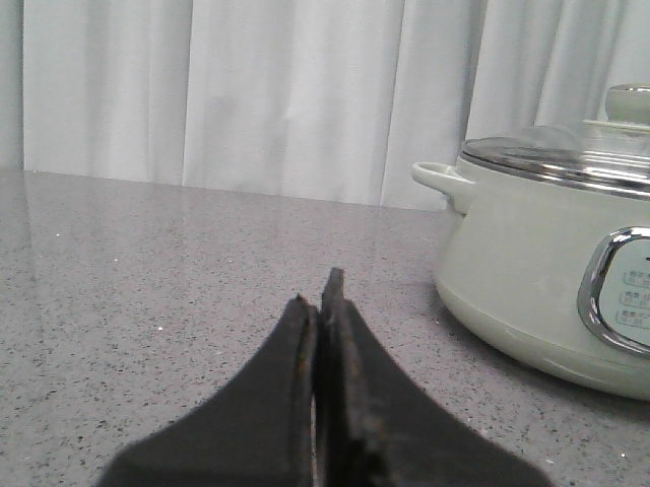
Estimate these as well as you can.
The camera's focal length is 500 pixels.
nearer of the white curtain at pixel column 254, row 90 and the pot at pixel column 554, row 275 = The pot
